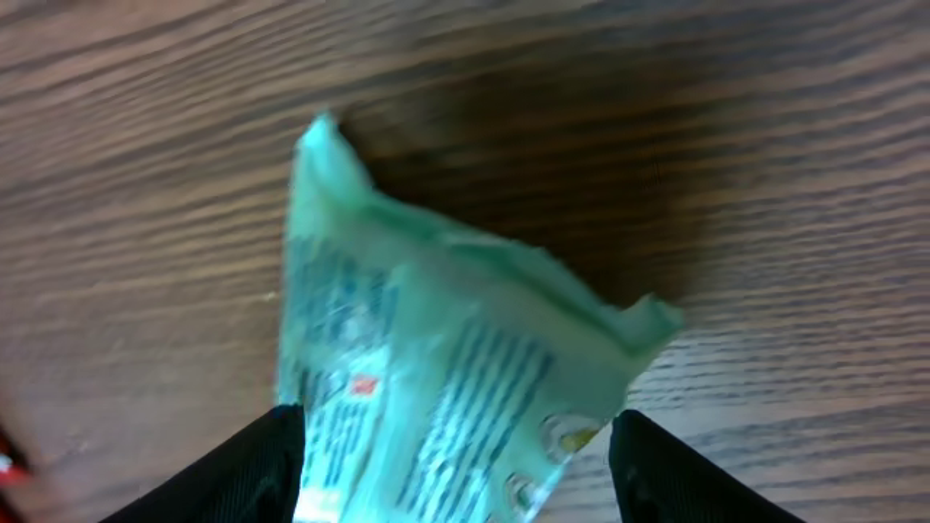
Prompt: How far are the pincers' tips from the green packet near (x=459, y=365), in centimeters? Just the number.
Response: 1.5

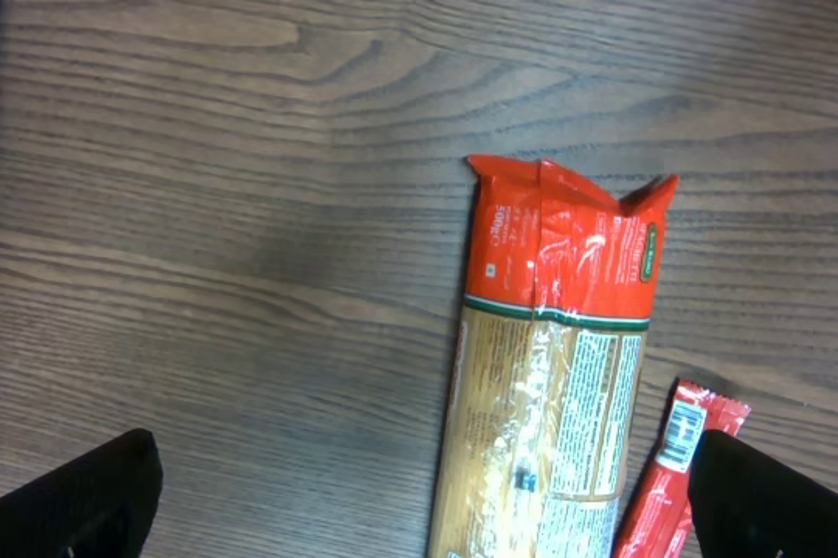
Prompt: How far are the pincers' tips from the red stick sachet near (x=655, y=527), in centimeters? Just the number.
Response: 21.2

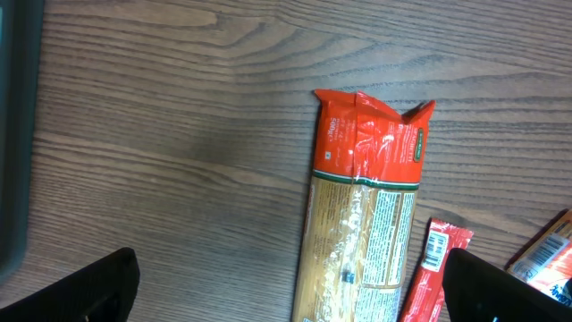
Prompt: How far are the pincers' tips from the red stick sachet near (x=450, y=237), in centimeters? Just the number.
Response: 20.4

